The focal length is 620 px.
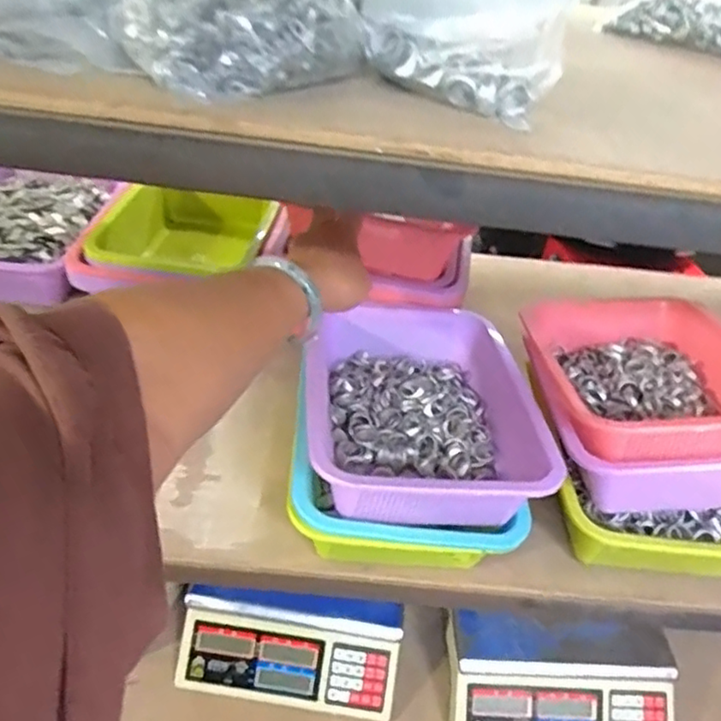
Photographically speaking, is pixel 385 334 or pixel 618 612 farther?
pixel 385 334

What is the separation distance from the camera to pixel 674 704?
2.637 feet

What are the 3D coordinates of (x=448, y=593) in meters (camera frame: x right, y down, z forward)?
(0.077, 0.204, 0.543)

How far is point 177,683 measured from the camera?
0.794 m

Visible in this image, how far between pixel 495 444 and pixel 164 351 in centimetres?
34.7

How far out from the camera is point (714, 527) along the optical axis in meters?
0.538

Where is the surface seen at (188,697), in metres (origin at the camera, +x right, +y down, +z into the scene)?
(-0.220, 0.431, 0.796)

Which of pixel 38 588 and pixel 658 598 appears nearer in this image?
pixel 38 588

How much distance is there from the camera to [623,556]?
0.567 meters

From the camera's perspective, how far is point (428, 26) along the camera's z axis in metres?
0.383

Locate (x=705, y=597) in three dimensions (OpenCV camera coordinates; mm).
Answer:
(307, 211, 554)

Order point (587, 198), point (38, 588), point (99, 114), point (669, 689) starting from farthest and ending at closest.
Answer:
point (669, 689) > point (587, 198) > point (99, 114) > point (38, 588)

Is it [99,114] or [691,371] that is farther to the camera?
[691,371]

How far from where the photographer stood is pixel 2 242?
0.740 metres

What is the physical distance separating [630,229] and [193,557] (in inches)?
16.84

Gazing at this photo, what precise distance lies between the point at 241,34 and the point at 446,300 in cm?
42.1

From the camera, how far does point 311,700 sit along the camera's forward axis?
793mm

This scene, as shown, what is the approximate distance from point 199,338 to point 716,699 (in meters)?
0.883

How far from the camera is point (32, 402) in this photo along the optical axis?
21.0 centimetres

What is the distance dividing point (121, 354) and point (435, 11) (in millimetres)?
293

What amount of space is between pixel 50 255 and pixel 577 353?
2.048ft

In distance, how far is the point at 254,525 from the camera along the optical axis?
565mm

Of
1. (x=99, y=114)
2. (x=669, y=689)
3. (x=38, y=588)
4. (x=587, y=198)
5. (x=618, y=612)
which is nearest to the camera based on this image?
(x=38, y=588)
